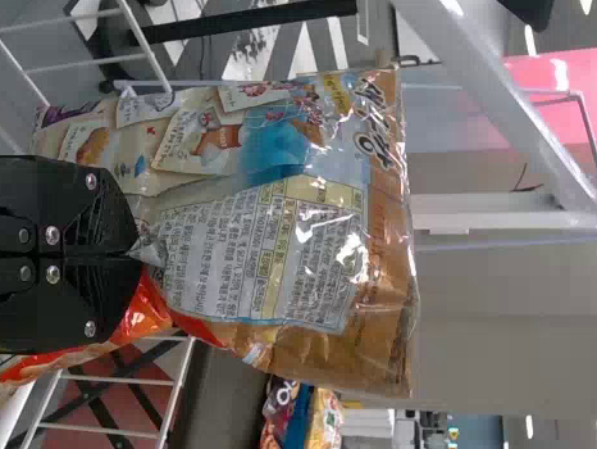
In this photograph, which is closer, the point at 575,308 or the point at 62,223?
the point at 62,223

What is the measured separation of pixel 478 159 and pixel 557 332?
651mm

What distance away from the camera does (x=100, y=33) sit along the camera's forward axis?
5.979 feet

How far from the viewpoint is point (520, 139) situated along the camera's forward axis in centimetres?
23.4

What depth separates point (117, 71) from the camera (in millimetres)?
1885

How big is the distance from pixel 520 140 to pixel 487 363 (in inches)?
58.24

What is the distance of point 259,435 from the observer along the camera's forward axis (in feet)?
3.531

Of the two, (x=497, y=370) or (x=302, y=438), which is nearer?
(x=302, y=438)

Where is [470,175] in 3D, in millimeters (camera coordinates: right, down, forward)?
(578, -165, 1691)

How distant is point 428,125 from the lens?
1.827m

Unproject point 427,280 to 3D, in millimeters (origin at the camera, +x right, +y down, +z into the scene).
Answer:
(373, 163, 1452)

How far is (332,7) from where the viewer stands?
1720 mm

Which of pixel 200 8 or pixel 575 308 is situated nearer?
pixel 575 308

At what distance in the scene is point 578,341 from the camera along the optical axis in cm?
136.2

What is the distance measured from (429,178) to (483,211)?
1504 millimetres

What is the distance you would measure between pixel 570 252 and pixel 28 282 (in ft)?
4.819

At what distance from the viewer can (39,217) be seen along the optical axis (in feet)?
0.420

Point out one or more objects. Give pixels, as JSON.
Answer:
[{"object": "brown bag", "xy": [278, 231]}]
